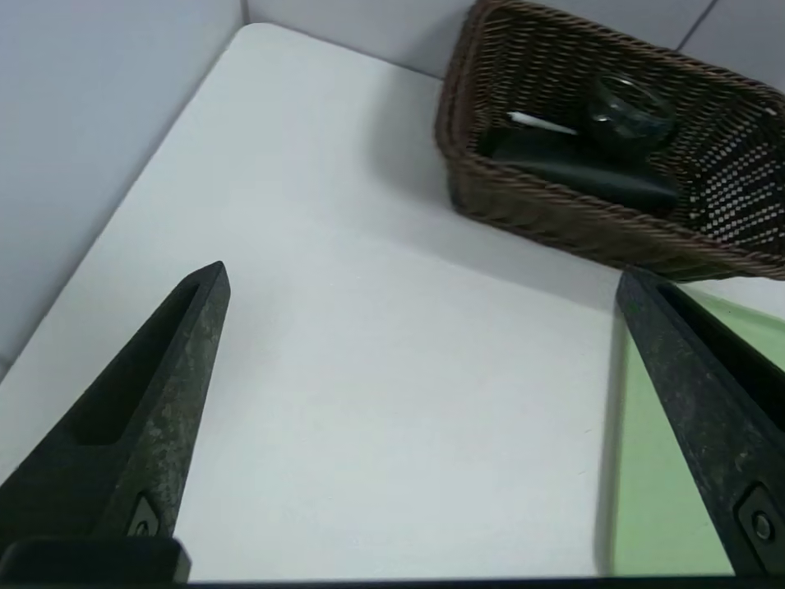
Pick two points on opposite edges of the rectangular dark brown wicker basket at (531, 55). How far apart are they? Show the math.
True size ≈ 19.0 cm
Edges: (597, 261), (667, 49)
Apparent size = √((667 - 597)² + (261 - 49)²) = 223 px
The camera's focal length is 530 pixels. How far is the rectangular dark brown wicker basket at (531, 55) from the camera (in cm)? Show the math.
Distance = focal length · true size / apparent size = 530 · 19.0 / 223 = 45.2 cm
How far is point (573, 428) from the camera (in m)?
0.401
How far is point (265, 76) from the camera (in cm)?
52.7
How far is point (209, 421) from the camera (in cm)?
36.5
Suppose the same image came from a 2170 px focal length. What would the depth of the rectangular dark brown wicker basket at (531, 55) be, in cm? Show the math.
Distance = focal length · true size / apparent size = 2170 · 19.0 / 223 = 184.9 cm
